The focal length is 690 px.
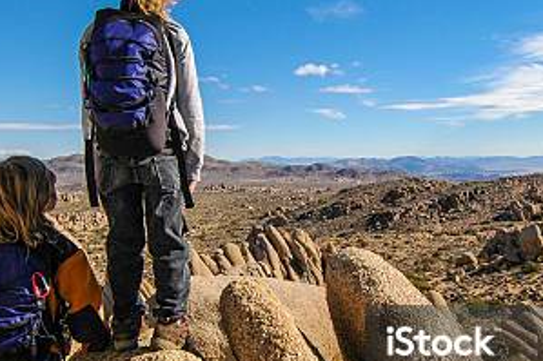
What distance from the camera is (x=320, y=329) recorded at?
7.13 metres

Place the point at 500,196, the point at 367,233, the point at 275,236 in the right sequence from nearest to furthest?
1. the point at 275,236
2. the point at 367,233
3. the point at 500,196

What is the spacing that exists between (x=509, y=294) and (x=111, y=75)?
2047 centimetres

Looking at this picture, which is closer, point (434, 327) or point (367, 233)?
point (434, 327)

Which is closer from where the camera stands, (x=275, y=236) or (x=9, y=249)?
(x=9, y=249)

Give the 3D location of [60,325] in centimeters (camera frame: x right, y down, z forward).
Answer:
(-111, 77, 357)

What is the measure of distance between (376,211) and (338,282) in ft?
151

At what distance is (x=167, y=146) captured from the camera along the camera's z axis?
3986mm

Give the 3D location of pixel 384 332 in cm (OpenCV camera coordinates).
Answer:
(72, 98, 435)

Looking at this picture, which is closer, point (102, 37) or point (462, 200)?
point (102, 37)

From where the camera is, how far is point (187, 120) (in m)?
4.10

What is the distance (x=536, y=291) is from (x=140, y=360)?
20.6 metres

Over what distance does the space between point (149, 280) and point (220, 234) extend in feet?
125

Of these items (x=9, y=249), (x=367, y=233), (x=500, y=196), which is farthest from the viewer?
(x=500, y=196)

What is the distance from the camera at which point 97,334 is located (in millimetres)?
3596

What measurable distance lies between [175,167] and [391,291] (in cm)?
166

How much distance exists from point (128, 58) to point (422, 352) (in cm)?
237

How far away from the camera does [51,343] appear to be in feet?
11.5

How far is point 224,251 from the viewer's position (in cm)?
1435

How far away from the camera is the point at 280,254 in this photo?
1462 cm

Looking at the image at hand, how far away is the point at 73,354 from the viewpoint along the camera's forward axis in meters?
4.57

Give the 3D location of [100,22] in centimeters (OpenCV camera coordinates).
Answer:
(-92, -84, 377)

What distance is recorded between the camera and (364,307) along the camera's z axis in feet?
14.8
